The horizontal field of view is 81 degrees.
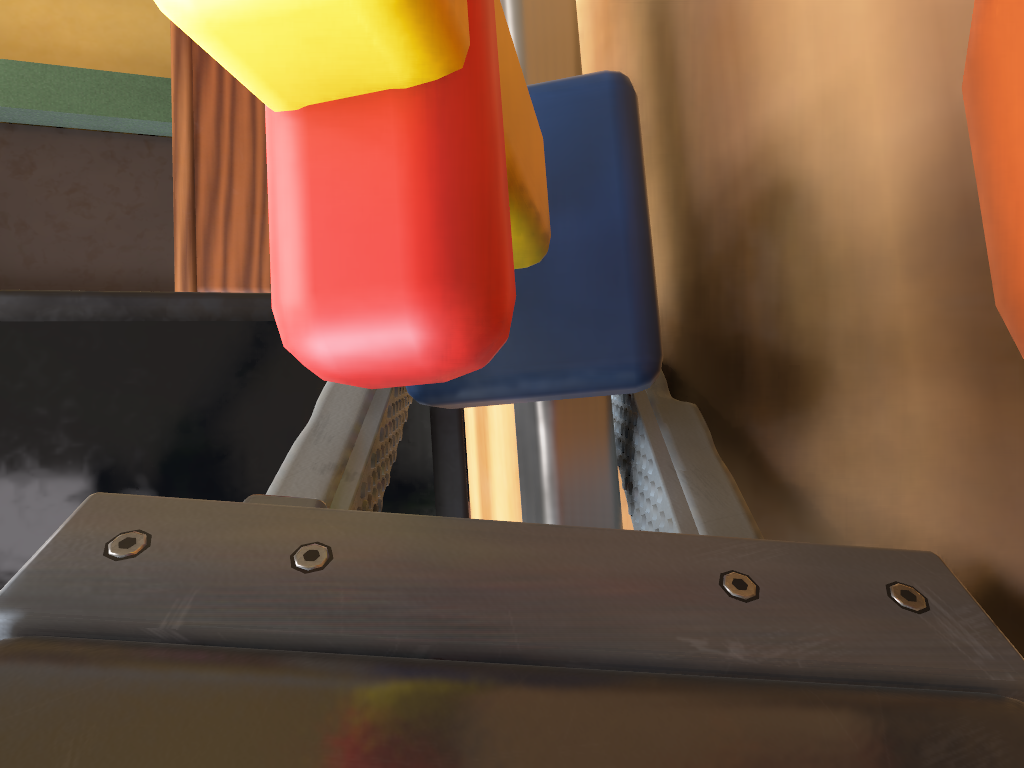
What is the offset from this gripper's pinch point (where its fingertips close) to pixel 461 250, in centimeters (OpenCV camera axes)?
(-0.3, -0.4, -12.4)

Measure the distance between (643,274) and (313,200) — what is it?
0.07 metres

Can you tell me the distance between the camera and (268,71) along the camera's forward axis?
3.7 centimetres

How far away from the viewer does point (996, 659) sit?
0.215ft

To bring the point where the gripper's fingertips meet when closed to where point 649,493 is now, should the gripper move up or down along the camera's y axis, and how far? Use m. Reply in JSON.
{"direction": "down", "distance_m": 0.026}

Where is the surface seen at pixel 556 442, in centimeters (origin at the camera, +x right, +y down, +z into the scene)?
(0.9, 1.2, 12.3)

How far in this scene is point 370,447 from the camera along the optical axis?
11.0 cm

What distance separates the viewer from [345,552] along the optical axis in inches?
2.77

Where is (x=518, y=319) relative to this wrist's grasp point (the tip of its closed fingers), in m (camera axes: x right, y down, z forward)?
(0.001, -0.006, -0.065)

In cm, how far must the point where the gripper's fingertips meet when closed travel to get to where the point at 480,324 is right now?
12.3

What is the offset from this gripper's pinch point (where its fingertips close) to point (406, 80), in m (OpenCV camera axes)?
(-0.007, -0.015, -0.124)

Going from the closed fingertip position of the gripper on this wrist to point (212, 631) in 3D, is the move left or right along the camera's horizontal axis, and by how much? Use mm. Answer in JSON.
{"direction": "left", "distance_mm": 30}

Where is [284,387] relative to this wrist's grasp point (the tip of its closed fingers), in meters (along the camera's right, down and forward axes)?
(-0.332, 0.010, 0.711)

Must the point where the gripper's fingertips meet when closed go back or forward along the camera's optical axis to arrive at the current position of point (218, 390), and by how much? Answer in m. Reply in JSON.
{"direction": "forward", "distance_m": 0.682}

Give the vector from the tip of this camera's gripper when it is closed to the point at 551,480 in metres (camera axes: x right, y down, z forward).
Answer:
(0.008, 0.025, -0.041)

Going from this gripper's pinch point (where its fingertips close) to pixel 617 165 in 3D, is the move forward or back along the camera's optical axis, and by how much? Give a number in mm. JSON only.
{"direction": "back", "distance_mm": 66}

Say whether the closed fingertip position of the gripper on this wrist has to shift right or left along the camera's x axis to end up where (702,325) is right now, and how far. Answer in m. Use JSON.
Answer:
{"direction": "right", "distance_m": 0.045}

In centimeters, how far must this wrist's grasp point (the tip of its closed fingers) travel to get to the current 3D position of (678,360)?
4.4
